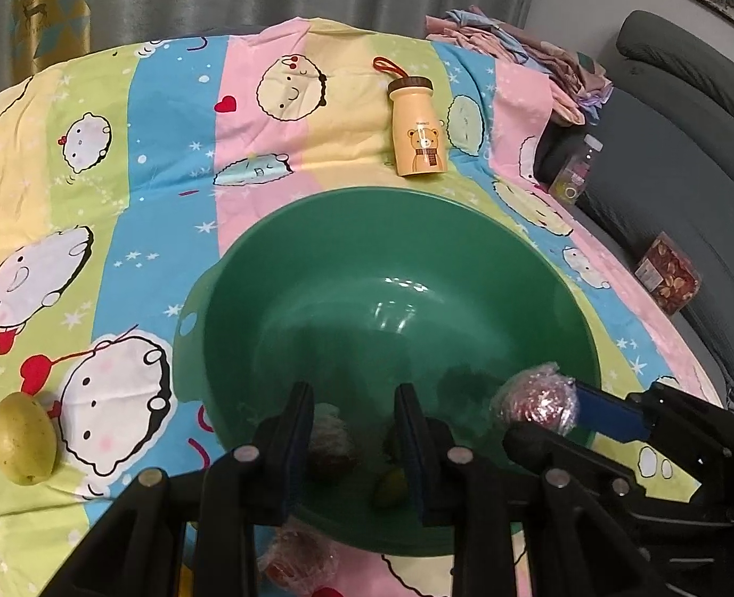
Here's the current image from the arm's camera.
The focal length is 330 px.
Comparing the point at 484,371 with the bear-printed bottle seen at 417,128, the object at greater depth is the bear-printed bottle seen at 417,128.
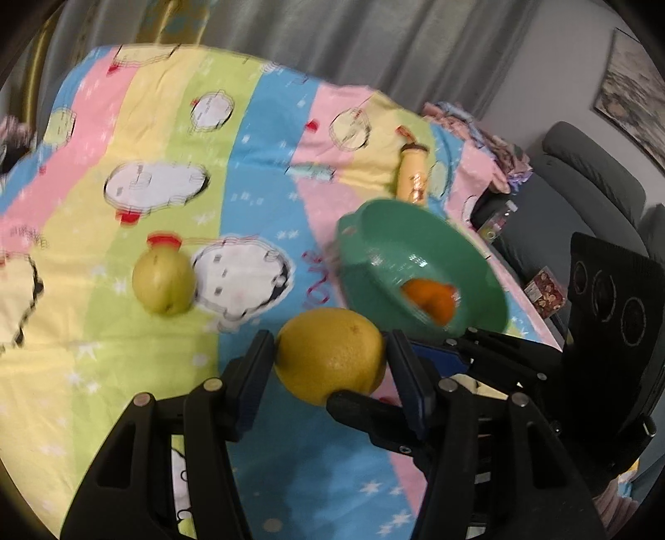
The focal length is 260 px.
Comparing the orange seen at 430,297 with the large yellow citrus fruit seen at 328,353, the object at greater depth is the orange.
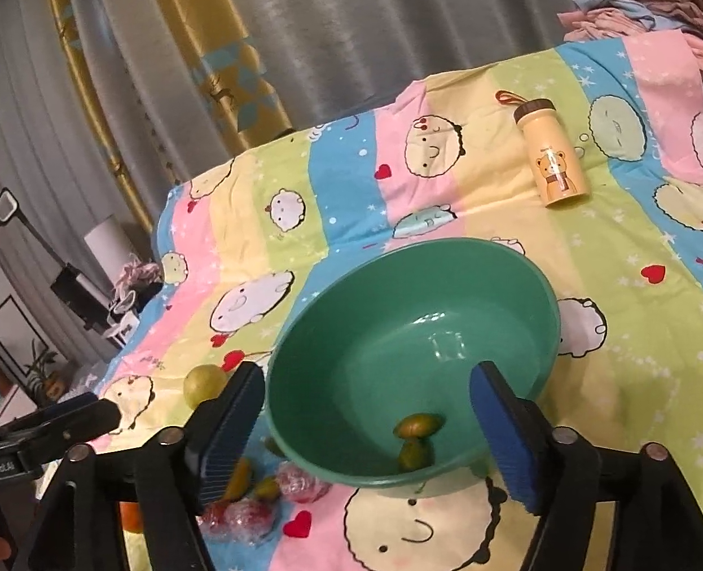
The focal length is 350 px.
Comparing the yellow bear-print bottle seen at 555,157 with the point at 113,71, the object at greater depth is the point at 113,71.
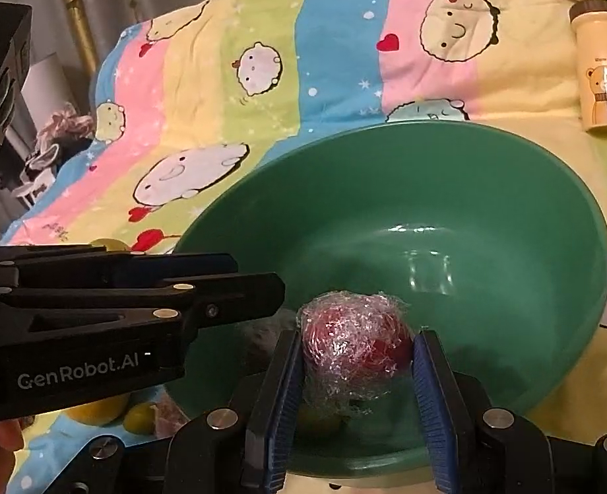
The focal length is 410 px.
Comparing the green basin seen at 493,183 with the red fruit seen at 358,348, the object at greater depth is the green basin.
